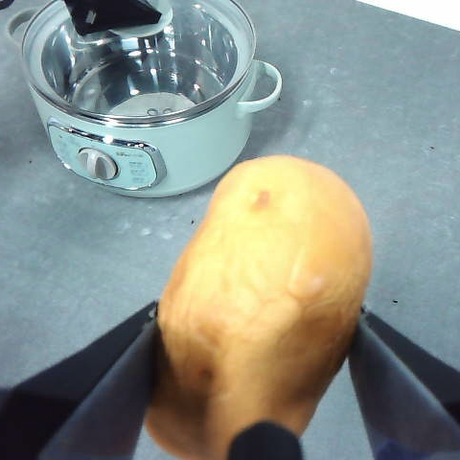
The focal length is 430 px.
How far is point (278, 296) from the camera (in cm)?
9.2
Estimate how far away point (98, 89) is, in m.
0.555
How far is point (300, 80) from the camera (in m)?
0.647
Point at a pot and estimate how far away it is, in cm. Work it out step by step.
Position in the image: (184, 162)
Edges: (34, 99), (278, 99)
Apparent span = 278 - 34 = 244 px
Real span ~ 24.2 cm
Distance = focal length * real span / apparent span = 430 * 24.2 / 244 = 42.6 cm
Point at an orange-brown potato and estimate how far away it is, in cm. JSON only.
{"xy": [267, 307], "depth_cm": 9.2}
